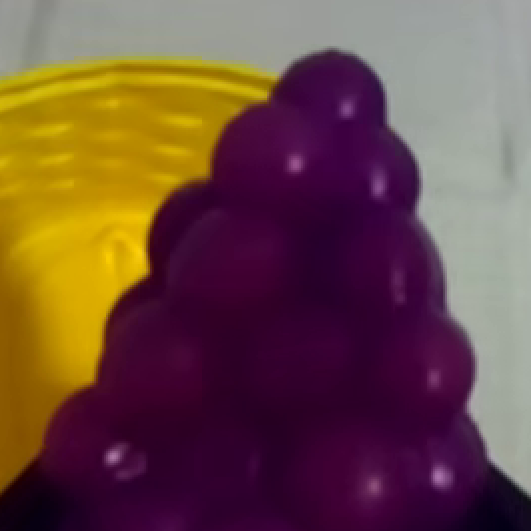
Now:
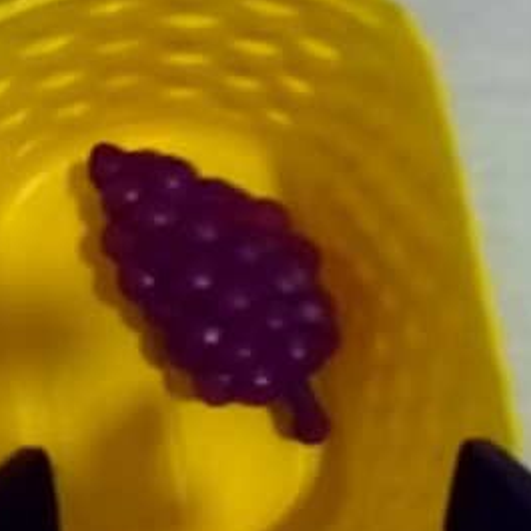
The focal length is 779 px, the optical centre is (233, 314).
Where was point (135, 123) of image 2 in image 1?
[118, 199]
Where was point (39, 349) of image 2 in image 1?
[13, 403]
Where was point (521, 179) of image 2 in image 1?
[467, 280]
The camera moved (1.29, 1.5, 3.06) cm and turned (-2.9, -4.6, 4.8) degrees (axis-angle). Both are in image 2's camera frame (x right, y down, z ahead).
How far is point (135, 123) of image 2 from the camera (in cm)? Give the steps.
Same point in image 1: (118, 199)
Lens distortion: too large to triangulate
Estimated depth ≈ 32.8 cm
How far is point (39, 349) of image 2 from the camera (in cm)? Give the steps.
Same point in image 1: (13, 403)
Lens distortion: too large to triangulate
Estimated depth ≈ 31.8 cm
